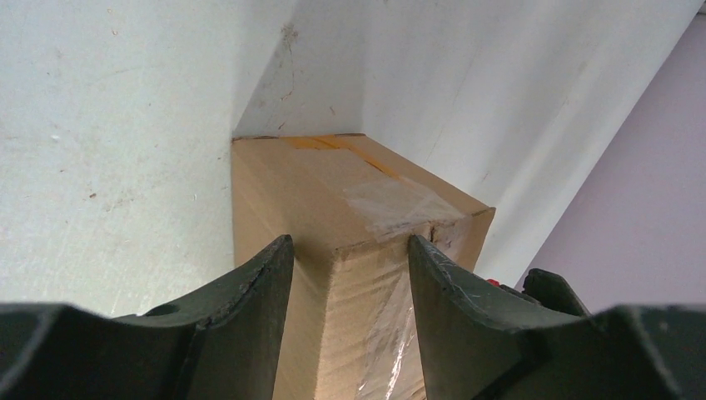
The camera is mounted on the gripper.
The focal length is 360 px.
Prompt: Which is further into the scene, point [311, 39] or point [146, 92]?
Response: Point [311, 39] is deeper.

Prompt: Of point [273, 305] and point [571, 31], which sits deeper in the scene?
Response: Point [571, 31].

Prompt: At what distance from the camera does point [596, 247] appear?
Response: Roughly 63.1 centimetres from the viewpoint.

